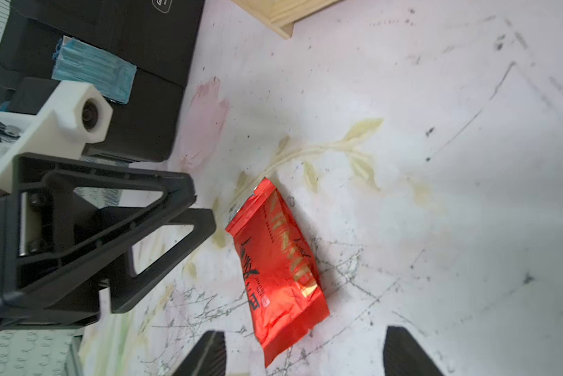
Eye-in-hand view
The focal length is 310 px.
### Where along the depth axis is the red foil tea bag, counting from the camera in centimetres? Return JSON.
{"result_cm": 18.6}

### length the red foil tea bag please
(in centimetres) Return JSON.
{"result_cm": 10.3}

